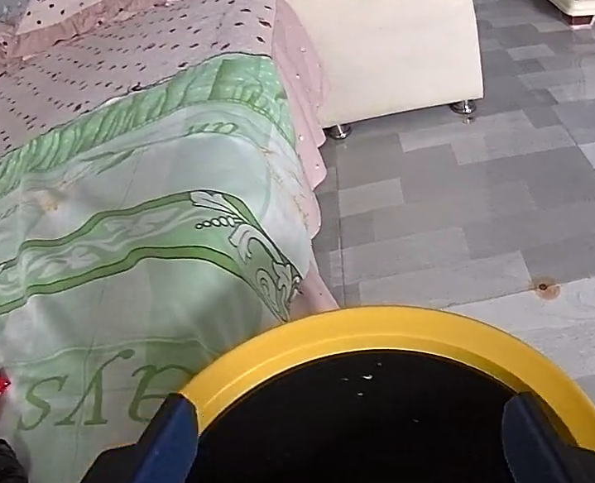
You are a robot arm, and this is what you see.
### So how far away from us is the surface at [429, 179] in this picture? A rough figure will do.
116 centimeters

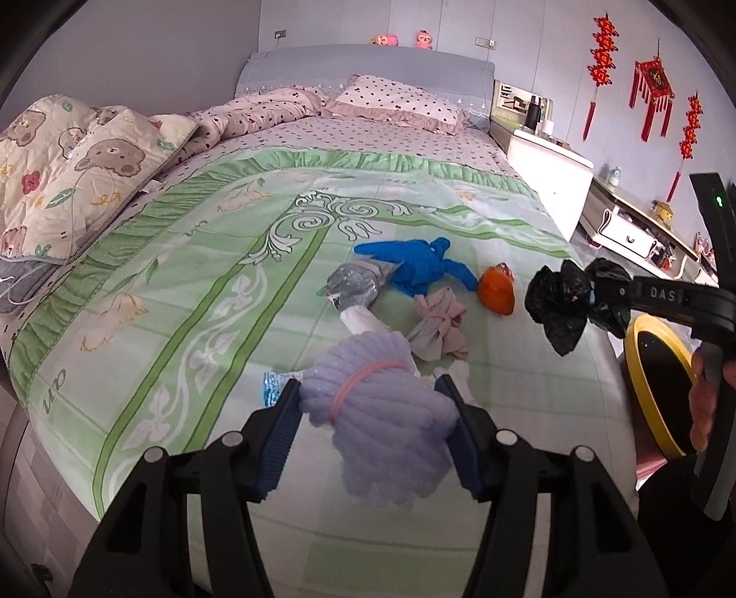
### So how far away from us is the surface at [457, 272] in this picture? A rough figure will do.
33 centimeters

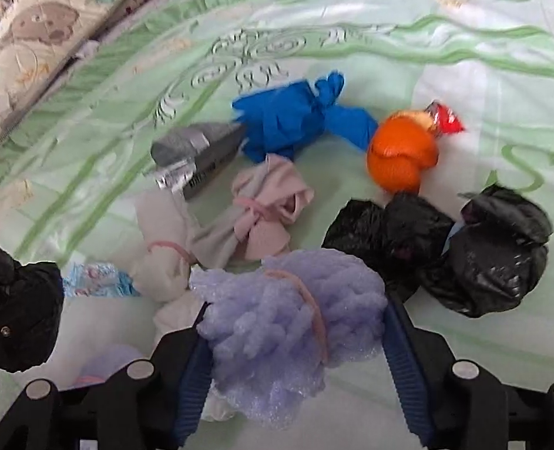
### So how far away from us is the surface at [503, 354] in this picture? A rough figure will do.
14 centimeters

